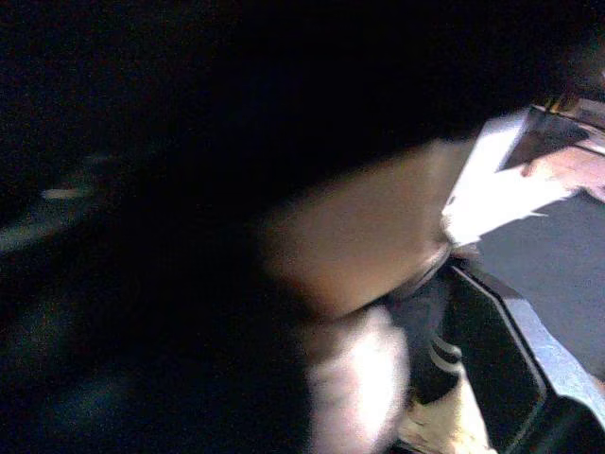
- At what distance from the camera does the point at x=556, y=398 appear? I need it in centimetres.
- Approx. 6 cm
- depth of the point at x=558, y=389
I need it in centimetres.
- Approx. 7 cm
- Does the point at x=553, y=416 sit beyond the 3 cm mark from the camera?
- Yes
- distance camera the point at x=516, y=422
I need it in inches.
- Approx. 3 in
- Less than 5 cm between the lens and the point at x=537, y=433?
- No
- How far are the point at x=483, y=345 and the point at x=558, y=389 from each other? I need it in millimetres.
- Approx. 21 mm
